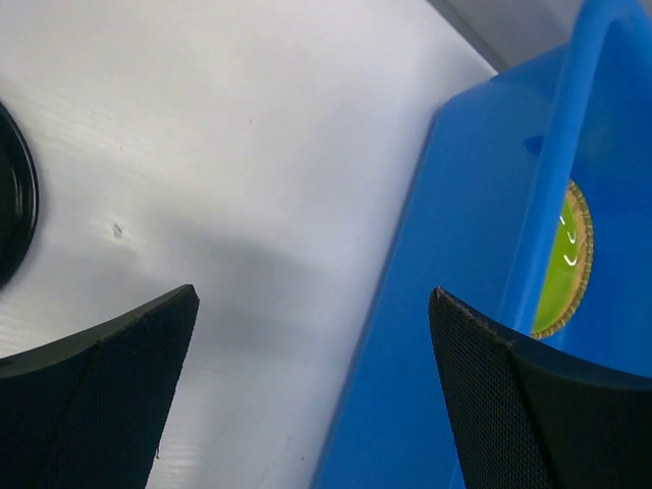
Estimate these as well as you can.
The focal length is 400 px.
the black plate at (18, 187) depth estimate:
19.2cm
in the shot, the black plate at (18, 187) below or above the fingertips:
above
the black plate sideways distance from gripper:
14.4cm left
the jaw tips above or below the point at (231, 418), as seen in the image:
above
